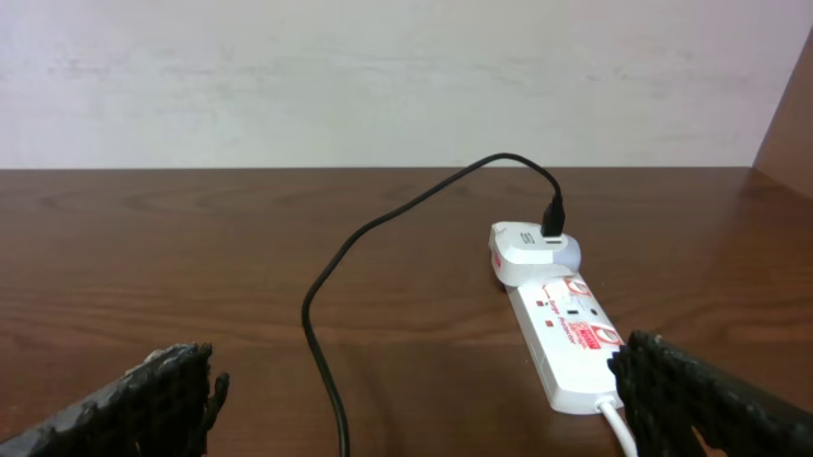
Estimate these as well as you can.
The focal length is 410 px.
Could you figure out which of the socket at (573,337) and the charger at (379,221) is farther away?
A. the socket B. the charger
B. the charger

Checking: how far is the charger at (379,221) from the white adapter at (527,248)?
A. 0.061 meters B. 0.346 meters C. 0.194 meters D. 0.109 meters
C. 0.194 meters

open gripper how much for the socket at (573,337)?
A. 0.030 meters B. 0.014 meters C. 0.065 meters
C. 0.065 meters

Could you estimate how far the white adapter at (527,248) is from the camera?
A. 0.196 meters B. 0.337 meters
B. 0.337 meters

